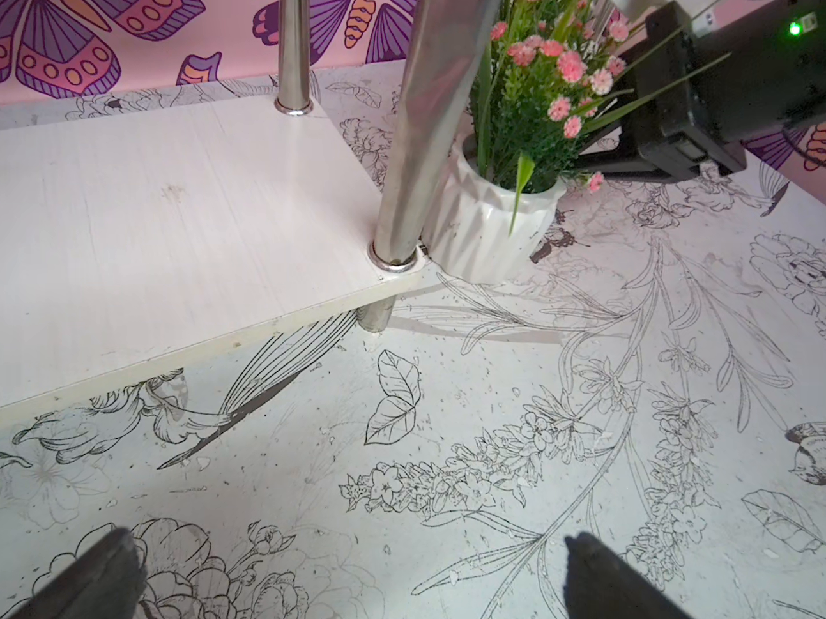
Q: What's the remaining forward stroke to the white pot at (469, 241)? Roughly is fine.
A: About 0.24 m
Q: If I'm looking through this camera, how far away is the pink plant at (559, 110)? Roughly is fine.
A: About 0.22 m
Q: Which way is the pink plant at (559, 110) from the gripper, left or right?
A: Right
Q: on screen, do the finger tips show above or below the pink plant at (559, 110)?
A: Below
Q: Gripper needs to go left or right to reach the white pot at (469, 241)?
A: Right
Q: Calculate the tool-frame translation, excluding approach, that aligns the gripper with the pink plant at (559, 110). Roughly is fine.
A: Right 0.10 m, then up 0.07 m
